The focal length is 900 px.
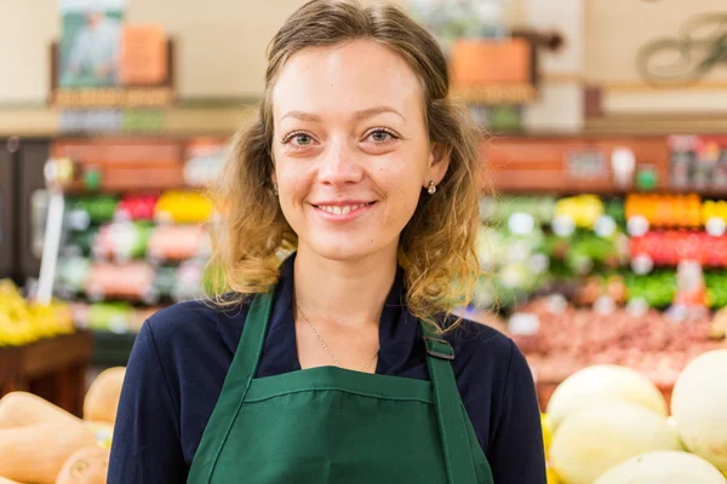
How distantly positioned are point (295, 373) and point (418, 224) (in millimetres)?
443

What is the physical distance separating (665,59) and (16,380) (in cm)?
628

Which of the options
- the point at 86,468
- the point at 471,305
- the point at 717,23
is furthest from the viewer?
the point at 717,23

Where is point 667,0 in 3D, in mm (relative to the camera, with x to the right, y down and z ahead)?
(2805, -2234, 8305)

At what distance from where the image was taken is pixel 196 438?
1.40 metres

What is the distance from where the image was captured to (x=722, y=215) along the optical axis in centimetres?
663

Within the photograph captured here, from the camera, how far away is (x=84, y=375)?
5.90m

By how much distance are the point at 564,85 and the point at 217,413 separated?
7.47 meters

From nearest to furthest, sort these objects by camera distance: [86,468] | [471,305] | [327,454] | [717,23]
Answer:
[327,454] → [86,468] → [471,305] → [717,23]

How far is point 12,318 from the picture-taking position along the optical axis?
5.20m

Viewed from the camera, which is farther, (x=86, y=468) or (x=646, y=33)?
(x=646, y=33)

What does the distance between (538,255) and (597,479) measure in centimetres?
515

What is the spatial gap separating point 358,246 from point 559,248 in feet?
18.3

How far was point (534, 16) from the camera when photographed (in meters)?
8.40

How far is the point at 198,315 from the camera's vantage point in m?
1.47

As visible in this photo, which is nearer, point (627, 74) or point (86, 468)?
point (86, 468)

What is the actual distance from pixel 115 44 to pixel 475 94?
344 centimetres

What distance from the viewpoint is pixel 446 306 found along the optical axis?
1.66 m

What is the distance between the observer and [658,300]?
6.72 meters

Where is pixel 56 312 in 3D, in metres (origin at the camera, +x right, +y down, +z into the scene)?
(-1.97, 0.46, 5.78)

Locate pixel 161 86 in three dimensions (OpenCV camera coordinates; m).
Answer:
(-1.84, -1.42, 8.18)

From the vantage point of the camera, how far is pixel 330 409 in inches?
54.7

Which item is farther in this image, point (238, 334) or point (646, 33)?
point (646, 33)
